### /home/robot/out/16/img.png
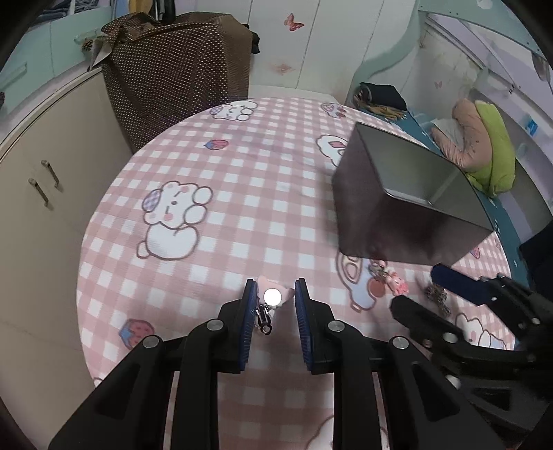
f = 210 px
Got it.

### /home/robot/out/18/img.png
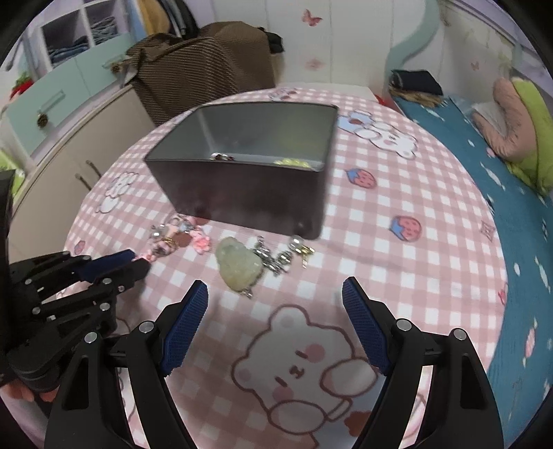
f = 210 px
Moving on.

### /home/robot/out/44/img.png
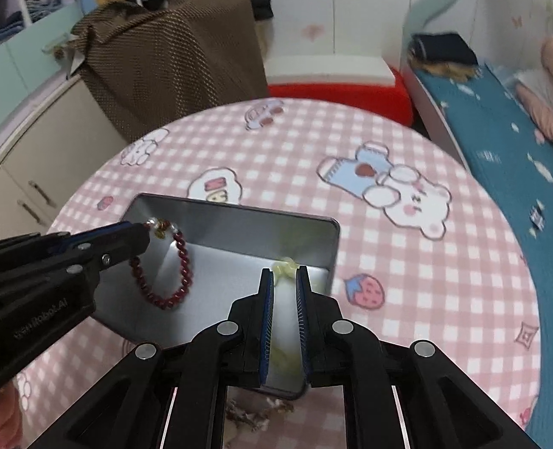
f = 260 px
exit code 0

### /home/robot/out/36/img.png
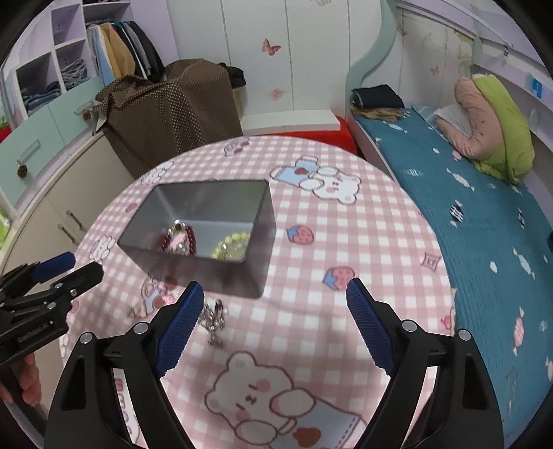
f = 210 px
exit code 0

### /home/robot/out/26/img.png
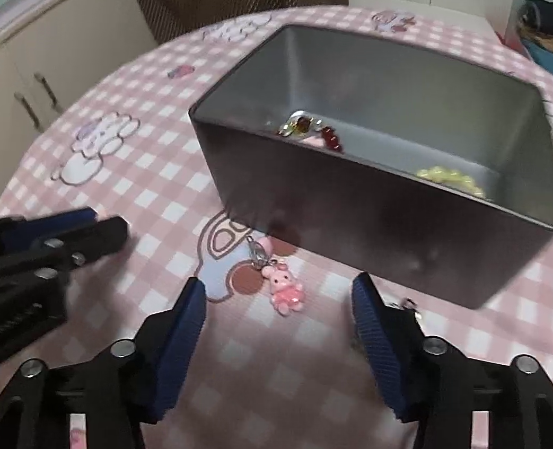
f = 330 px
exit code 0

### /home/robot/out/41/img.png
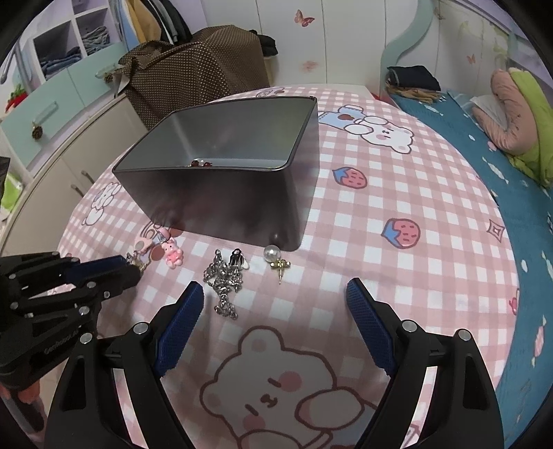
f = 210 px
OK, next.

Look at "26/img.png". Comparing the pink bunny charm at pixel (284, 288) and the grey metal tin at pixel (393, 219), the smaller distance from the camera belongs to the grey metal tin.
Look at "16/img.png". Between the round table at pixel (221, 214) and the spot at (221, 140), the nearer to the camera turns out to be the round table at pixel (221, 214).
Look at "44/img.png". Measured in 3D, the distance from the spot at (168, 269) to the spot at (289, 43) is 1415 mm.
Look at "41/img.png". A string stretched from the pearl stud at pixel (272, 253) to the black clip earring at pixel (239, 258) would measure 22 mm.
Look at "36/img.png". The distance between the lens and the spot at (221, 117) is 935 mm.
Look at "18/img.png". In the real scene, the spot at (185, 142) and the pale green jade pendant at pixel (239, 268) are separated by 139 mm, point to point.
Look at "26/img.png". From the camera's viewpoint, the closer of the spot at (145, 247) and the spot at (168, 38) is the spot at (145, 247).
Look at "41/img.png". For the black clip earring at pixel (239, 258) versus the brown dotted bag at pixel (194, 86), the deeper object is the brown dotted bag.
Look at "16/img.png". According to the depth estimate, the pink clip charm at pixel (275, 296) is 127 mm from the camera.
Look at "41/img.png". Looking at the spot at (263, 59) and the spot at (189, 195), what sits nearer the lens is the spot at (189, 195).
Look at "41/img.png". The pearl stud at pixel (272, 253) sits 136 mm from the camera.
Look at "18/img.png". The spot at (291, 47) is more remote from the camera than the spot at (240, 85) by 332 mm.
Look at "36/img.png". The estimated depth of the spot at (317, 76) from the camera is 1157 mm.
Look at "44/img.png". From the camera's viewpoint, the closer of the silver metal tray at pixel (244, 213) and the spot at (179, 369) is the spot at (179, 369).
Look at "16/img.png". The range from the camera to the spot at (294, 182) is 202 mm.
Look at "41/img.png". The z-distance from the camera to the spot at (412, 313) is 102 mm.
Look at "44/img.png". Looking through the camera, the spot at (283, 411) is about 140 mm away.
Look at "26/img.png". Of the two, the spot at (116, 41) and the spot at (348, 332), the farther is the spot at (116, 41).
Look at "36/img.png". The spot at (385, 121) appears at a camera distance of 1054 mm.
